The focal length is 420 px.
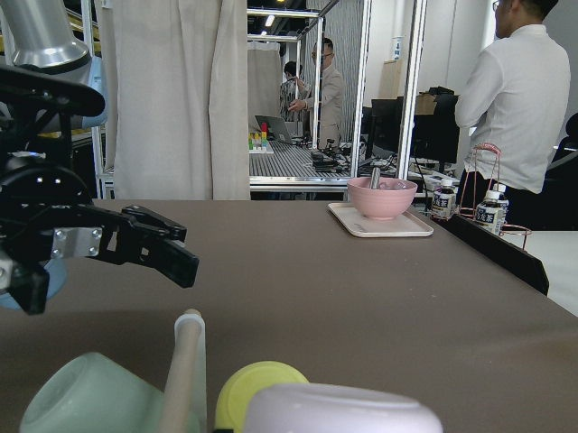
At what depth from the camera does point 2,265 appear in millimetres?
257

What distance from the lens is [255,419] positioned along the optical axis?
0.113 m

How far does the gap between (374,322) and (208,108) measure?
1.478 m

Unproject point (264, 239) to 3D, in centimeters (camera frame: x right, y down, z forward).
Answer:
(-6.2, 5.8, 99.3)

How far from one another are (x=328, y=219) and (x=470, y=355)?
2.161 ft

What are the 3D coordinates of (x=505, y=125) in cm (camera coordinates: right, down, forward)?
(88.3, -36.7, 171.2)

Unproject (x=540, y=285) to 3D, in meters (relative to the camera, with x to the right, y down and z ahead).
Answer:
(0.458, 0.129, 0.763)

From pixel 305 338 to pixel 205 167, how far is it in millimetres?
1447

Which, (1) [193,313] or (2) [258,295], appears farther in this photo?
(2) [258,295]

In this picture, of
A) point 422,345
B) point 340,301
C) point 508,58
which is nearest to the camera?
point 422,345

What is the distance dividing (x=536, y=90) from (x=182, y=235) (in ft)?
5.832

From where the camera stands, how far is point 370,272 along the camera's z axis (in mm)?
819

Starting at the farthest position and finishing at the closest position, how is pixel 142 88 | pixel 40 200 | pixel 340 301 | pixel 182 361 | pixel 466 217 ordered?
pixel 142 88, pixel 466 217, pixel 340 301, pixel 40 200, pixel 182 361

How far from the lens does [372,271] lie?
824 millimetres

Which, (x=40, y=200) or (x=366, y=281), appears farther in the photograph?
(x=366, y=281)

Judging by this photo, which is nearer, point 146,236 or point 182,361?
point 182,361

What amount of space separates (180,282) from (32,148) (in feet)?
0.499

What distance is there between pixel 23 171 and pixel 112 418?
174 millimetres

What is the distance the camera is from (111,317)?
62.1cm

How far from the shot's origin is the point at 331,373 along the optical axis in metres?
0.512

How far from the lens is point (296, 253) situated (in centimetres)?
90.6

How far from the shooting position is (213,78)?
181.9cm

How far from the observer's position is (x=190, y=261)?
0.979 feet
